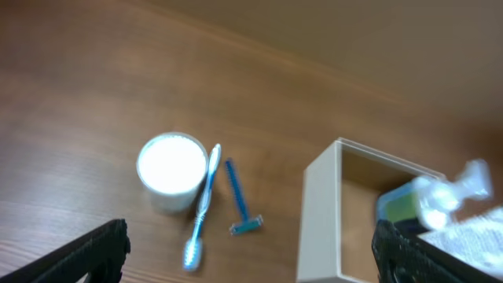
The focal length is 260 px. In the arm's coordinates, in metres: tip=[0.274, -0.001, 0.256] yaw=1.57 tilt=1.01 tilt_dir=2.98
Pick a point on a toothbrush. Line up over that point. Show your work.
Toothbrush: at (192, 252)
Going straight down, the gripper lands at: (194, 273)
Gap right in the image ≈ -0.006 m
Gap up in the image ≈ 0.022 m
Image right, in the arm's axes = (cos(yaw), sin(yaw)) = (cos(1.57), sin(1.57)) = (0.001, 1.000)
Image up, in the arm's axes = (-sin(yaw), cos(yaw)) = (-1.000, 0.001)
Move = gap right · image right + gap up · image up = -0.006 · (0.001, 1.000) + 0.022 · (-1.000, 0.001) = (-0.022, -0.006) m
Goal = tip + move = (0.274, -0.001) + (-0.022, -0.006) = (0.252, -0.007) m
Length of the move = √((-0.022)² + (-0.006)²) = 0.023 m
Lined up before the move (within 0.02 m)? 0.023 ≥ 0.02, so no
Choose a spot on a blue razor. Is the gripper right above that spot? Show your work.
Blue razor: at (250, 223)
Going straight down, the gripper lands at: (194, 273)
Gap right in the image ≈ 0.072 m
Gap up in the image ≈ 0.068 m
Image right, in the arm's axes = (cos(yaw), sin(yaw)) = (cos(1.57), sin(1.57)) = (0.001, 1.000)
Image up, in the arm's axes = (-sin(yaw), cos(yaw)) = (-1.000, 0.001)
Move = gap right · image right + gap up · image up = 0.072 · (0.001, 1.000) + 0.068 · (-1.000, 0.001) = (-0.068, 0.072) m
Goal = tip + move = (0.274, -0.001) + (-0.068, 0.072) = (0.206, 0.071) m
Length of the move = √((-0.068)² + 0.072²) = 0.099 m
Lined up (within 0.02 m)? 0.099 ≥ 0.02, so no
